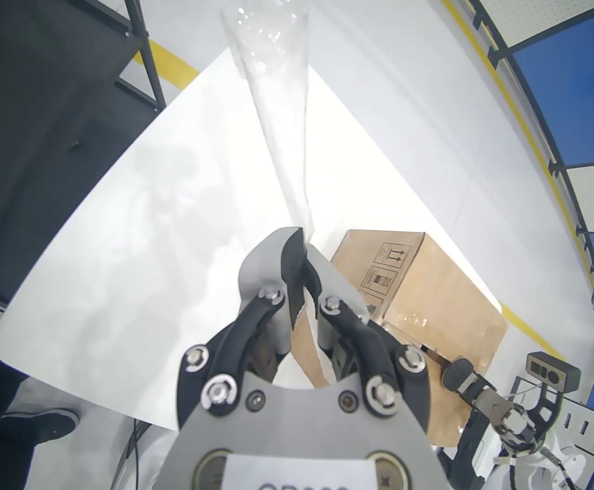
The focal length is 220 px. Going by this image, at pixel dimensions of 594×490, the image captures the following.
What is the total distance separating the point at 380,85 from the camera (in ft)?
3.792

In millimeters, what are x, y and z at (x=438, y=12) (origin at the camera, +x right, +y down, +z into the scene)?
(887, -1532, 1301)

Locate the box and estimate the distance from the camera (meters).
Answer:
(418,287), 0.265 meters

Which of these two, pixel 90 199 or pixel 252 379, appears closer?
pixel 252 379

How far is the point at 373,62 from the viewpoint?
1.129 metres

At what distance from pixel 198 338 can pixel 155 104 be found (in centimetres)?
80.4

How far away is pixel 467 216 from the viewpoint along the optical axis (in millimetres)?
1549

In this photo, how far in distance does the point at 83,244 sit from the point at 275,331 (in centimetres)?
31.5

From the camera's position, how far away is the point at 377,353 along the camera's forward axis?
0.226ft

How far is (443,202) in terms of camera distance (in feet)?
4.689

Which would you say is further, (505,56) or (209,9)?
(505,56)

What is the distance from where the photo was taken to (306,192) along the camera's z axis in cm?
37.7

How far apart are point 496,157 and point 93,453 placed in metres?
2.888

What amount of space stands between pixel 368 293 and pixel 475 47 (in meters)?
2.269

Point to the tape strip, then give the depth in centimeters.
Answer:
(278, 116), 10.4 centimeters

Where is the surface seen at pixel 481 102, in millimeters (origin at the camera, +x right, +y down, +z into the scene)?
(1319, -1057, 1536)

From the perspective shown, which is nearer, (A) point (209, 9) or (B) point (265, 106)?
(B) point (265, 106)

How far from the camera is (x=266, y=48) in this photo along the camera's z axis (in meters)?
0.096

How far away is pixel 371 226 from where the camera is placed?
1.433 ft
